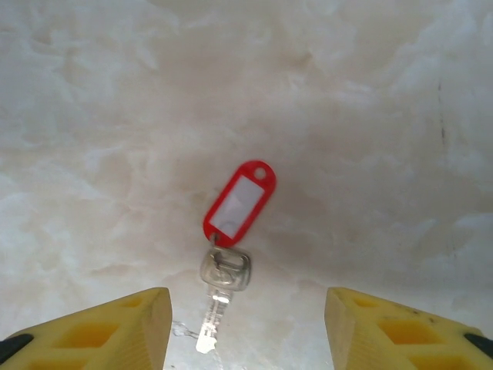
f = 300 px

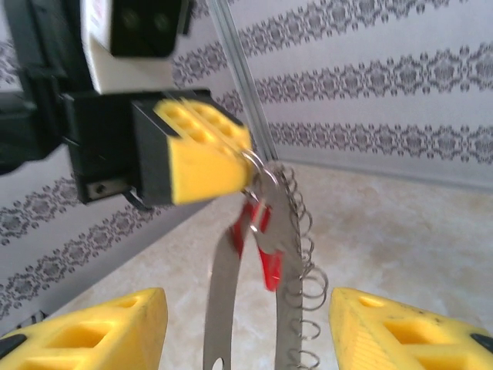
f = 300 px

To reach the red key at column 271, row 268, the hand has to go right.
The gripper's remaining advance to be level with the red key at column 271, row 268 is 4.7 centimeters.
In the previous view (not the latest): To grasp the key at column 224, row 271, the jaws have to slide left.
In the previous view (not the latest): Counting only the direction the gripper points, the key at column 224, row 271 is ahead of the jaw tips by 5.2 centimeters.
